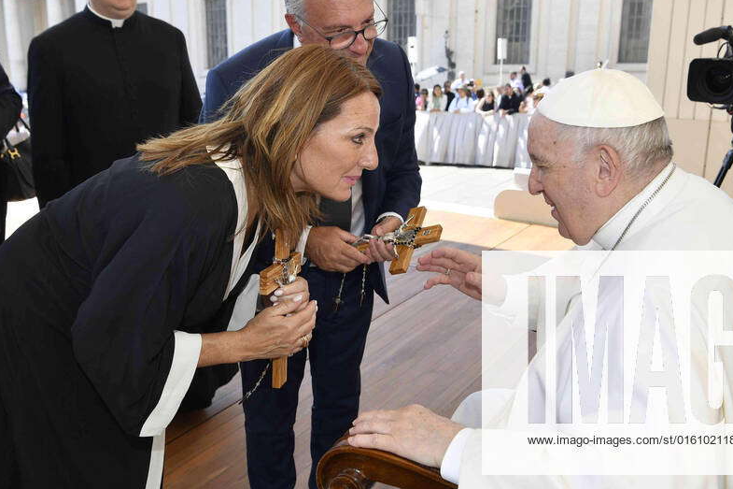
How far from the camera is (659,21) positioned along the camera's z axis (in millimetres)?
4924

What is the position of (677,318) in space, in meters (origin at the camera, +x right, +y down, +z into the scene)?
(0.52, 0.12, 1.10)

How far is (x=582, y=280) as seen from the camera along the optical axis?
5.00 ft

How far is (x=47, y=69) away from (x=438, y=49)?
968 inches

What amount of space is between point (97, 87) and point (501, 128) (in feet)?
29.5

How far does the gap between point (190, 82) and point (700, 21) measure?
379cm

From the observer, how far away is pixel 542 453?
3.65 feet

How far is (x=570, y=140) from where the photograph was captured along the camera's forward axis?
4.32 ft

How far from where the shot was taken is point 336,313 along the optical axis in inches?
81.1

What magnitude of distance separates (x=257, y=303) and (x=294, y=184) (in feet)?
0.97

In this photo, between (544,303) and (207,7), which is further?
(207,7)

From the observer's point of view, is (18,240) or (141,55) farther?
(141,55)

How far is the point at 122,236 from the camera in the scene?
4.00 ft

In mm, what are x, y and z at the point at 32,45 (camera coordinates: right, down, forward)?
(-1373, -818, 2761)

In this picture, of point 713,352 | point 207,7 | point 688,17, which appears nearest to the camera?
point 713,352

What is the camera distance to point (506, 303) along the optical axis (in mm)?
1805

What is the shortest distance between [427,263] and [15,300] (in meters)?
1.03

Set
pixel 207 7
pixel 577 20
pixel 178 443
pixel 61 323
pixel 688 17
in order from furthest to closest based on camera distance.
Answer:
pixel 207 7 > pixel 577 20 > pixel 688 17 > pixel 178 443 > pixel 61 323

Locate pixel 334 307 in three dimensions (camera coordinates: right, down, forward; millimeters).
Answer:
(-96, 191, 2039)

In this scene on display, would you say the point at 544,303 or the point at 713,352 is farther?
the point at 544,303

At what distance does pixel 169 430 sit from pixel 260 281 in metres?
1.70

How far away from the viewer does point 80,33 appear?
9.35ft

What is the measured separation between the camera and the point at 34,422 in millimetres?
1430
